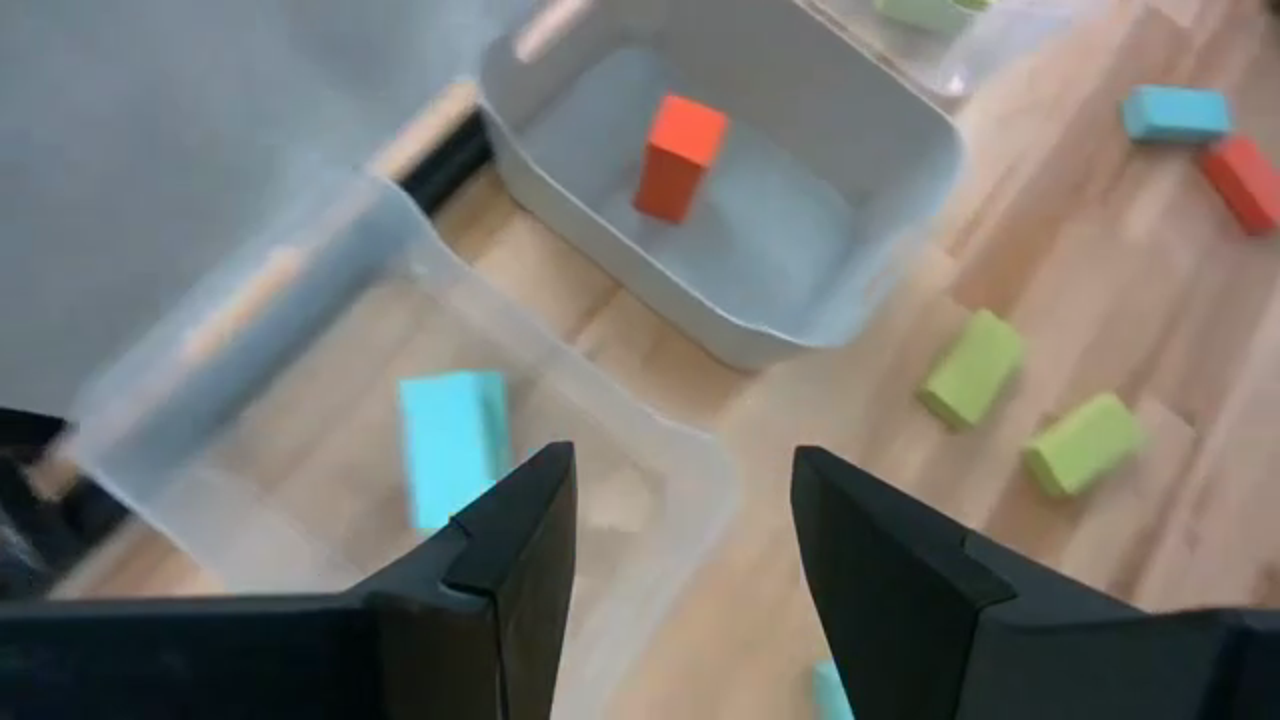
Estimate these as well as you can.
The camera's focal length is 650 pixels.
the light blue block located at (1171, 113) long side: 6.9 cm
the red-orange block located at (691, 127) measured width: 2.9 cm
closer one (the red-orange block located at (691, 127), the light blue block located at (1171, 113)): the red-orange block
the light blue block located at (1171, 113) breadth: 3.4 cm
